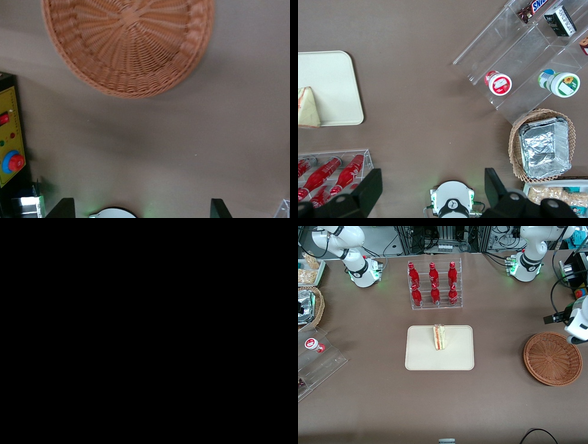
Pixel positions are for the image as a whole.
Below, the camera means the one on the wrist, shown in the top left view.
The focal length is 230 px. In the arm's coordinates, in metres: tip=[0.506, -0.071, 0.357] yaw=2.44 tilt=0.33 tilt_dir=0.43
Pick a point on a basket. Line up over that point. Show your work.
Basket: pixel (128, 33)
Where the gripper would land: (176, 84)
Offset right in the picture ≈ -0.097 m
Offset up in the picture ≈ 0.086 m
Picture right, in the arm's axes = (cos(yaw), sin(yaw)) = (cos(2.44), sin(2.44)) = (-0.764, 0.645)
Picture up, in the arm's axes = (-sin(yaw), cos(yaw)) = (-0.645, -0.764)
Move = offset right × picture right + offset up × picture up = -0.097 × (-0.764, 0.645) + 0.086 × (-0.645, -0.764) = (0.019, -0.128) m
Goal = tip + move = (0.506, -0.071) + (0.019, -0.128) = (0.525, -0.199) m
Distance to move = √(0.019² + (-0.128)²) = 0.129 m
Lined up before the move (within 0.02 m)? 0.129 ≥ 0.02, so no
